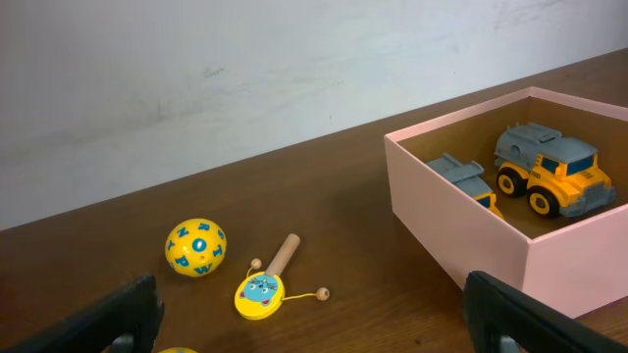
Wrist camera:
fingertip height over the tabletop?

17.2 cm

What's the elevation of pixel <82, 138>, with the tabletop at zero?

12.2 cm

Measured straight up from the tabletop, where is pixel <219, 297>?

0.0 cm

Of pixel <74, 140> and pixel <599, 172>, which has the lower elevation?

pixel <599, 172>

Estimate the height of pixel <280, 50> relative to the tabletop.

17.4 cm

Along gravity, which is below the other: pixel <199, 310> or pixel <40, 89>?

pixel <199, 310>

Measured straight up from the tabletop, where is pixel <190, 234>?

6.2 cm

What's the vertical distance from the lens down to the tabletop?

24.8 cm

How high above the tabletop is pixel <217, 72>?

16.7 cm

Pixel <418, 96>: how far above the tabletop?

2.4 cm

